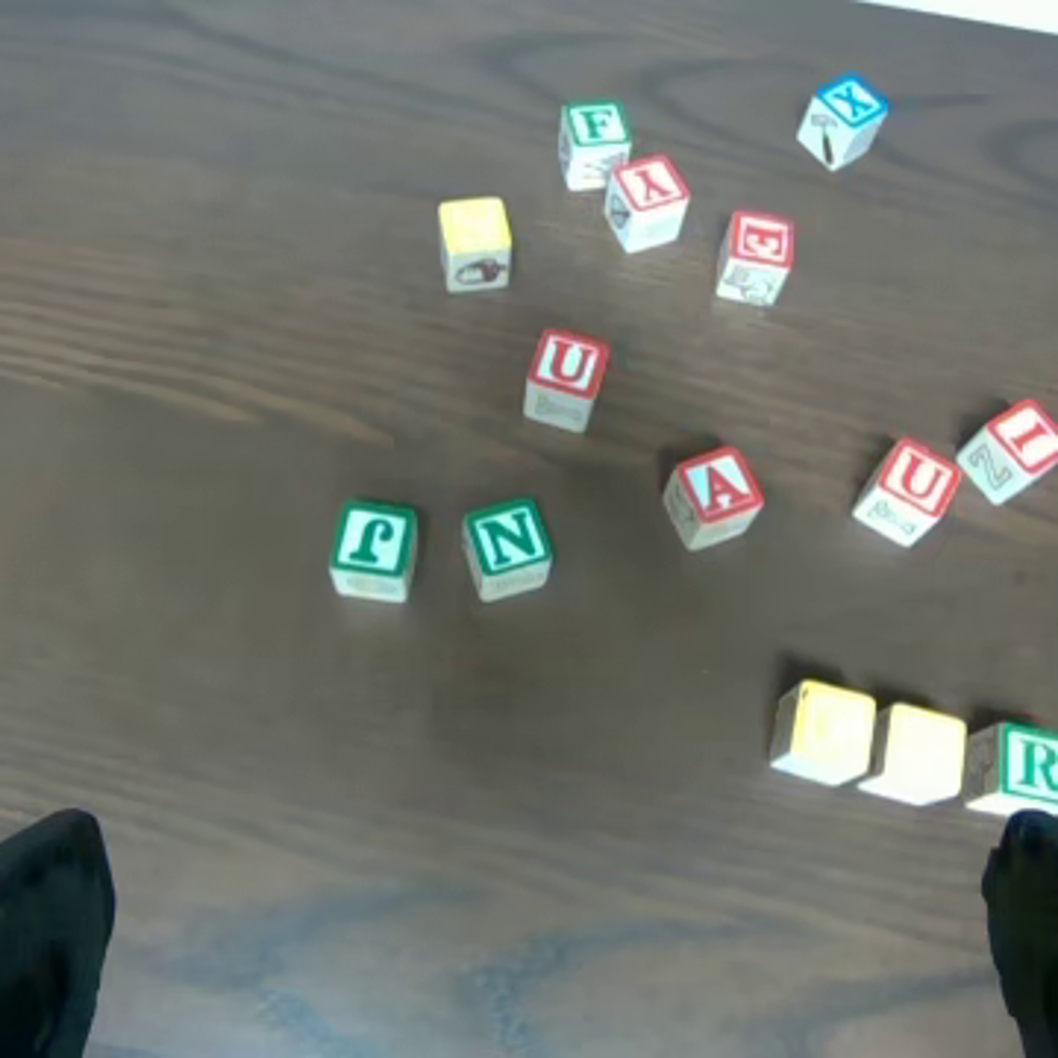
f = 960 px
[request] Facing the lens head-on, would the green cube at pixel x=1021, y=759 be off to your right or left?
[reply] left
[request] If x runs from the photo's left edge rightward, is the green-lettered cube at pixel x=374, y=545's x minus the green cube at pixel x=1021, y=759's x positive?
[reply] no
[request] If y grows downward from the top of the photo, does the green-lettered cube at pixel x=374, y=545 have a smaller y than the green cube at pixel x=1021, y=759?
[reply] yes
